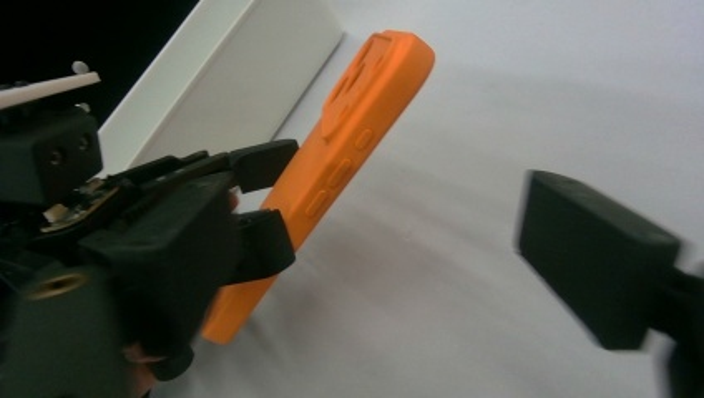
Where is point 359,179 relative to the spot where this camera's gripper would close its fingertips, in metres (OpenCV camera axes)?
(-0.003, -0.021, 0.162)

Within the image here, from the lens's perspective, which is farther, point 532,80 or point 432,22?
point 432,22

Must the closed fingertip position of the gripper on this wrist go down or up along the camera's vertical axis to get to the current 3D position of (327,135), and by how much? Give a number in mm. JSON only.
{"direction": "up", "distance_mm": 29}

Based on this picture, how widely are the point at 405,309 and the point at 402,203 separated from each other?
0.071m

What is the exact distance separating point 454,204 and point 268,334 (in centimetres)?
15.6

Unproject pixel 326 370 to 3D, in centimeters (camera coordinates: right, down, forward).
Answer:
(-1.5, 10.5, 21.9)

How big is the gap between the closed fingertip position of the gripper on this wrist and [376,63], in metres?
0.053

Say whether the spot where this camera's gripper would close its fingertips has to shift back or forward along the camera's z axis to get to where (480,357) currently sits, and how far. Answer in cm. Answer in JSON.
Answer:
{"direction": "forward", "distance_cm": 6.8}

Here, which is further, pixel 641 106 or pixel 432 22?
pixel 432 22

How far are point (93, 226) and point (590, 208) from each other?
181 mm

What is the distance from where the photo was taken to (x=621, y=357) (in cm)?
15.3

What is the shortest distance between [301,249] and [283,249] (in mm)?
145

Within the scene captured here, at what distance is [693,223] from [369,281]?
0.164m

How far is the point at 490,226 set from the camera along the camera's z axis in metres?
0.207

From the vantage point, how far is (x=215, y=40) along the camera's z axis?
1.183 ft

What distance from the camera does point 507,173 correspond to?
217 mm

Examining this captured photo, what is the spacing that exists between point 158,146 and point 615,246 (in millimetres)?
287

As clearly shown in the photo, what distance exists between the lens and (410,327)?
0.205 metres

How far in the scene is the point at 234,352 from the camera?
0.855 feet

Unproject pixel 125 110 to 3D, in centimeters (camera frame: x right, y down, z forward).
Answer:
(-20.8, -8.1, 33.0)

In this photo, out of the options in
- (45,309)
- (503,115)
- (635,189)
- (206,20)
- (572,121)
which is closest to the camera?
(45,309)

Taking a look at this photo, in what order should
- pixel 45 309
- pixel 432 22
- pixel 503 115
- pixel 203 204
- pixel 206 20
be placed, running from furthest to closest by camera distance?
pixel 206 20
pixel 432 22
pixel 503 115
pixel 203 204
pixel 45 309

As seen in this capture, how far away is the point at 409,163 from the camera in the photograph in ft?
0.843

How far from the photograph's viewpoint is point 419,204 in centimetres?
23.8

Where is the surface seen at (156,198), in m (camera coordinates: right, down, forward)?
(-0.096, 0.000, 0.178)

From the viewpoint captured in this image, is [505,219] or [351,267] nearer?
[505,219]

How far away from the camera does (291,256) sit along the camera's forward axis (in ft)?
0.433
